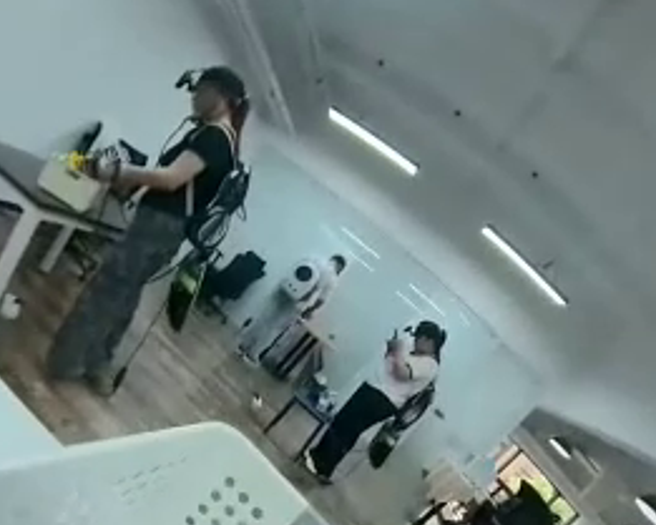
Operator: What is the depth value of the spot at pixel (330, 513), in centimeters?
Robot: I'd say 248.1 centimeters.
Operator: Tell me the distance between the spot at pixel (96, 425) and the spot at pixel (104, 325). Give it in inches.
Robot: Roughly 18.6 inches.
